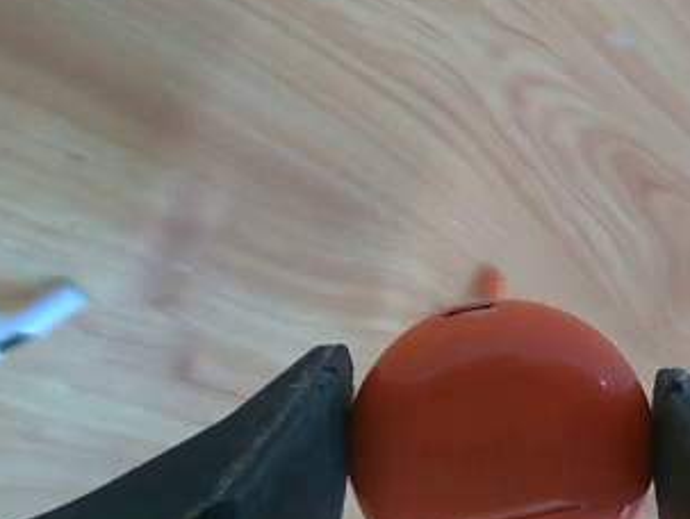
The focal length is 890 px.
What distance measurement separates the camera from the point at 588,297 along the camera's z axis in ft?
1.02

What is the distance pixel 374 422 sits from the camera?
0.451 feet

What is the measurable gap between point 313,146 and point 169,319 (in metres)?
0.06

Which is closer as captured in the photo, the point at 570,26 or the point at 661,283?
the point at 570,26

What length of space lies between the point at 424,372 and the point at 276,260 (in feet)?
0.39

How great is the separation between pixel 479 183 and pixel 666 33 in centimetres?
9.3

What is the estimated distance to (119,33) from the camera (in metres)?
0.21

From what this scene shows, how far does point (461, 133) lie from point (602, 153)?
0.200 ft

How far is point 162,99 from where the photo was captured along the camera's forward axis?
0.22 m

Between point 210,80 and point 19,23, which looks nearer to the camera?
point 19,23

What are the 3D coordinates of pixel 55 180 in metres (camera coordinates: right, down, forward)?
(-0.065, -0.018, 0.218)

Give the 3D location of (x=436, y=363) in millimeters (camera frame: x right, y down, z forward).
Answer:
(14, 16, 135)

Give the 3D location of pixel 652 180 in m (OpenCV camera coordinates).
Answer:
(0.112, -0.029, 0.313)

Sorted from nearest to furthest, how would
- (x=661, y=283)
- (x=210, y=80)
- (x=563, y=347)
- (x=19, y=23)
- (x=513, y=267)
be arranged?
(x=563, y=347) → (x=19, y=23) → (x=210, y=80) → (x=513, y=267) → (x=661, y=283)

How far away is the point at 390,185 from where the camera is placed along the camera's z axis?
26.0cm

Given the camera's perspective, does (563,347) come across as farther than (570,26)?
No

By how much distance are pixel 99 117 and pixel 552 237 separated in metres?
0.15

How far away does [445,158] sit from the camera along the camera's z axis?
26.7 cm

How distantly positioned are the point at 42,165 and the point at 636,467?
0.15 metres

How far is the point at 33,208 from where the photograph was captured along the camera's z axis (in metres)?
0.22

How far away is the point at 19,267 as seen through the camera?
0.717ft

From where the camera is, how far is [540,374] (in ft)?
0.43

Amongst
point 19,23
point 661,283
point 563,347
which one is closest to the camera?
point 563,347
